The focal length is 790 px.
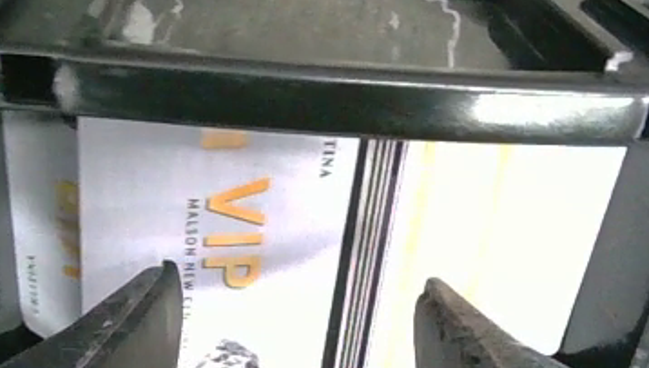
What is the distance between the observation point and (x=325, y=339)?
0.18m

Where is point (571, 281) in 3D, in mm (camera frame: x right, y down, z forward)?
(59, 23, 189)

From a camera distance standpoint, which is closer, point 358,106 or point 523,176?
point 358,106

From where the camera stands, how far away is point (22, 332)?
0.18 m

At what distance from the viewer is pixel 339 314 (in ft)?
0.58

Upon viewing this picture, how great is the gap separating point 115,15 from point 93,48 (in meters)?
0.03

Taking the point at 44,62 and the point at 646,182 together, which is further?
the point at 646,182

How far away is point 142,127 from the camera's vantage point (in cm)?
14.5

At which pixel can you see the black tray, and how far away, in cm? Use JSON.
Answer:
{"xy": [278, 86], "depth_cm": 10.3}

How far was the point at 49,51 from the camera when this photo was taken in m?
0.10

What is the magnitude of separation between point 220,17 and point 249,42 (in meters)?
0.02

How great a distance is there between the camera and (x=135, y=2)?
0.15m

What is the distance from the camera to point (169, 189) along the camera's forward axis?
15.3cm

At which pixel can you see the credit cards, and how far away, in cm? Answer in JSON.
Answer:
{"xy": [238, 242], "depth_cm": 16.1}

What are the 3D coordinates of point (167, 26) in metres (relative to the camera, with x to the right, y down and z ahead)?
(-0.027, -0.027, 0.135)

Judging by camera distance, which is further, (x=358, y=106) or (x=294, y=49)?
(x=294, y=49)

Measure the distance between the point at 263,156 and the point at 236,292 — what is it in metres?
0.03

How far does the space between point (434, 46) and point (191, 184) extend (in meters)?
0.05

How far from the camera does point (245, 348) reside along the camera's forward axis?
175 millimetres
